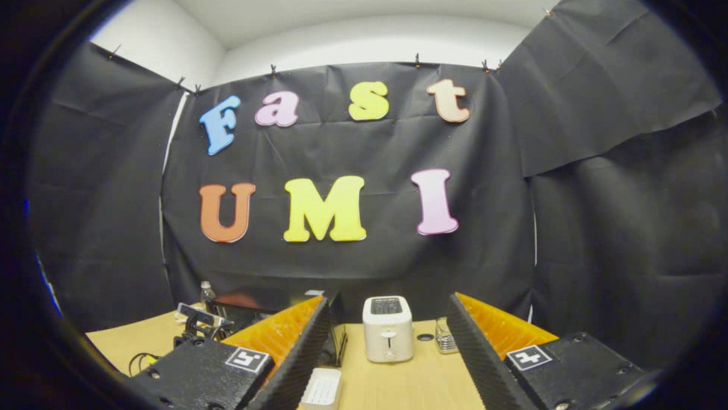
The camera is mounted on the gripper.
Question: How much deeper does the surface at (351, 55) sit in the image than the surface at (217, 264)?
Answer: The surface at (351, 55) sits 314 millimetres further back.

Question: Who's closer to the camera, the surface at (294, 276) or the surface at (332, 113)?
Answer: That would be the surface at (294, 276).

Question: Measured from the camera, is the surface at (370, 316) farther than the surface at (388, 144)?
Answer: No.

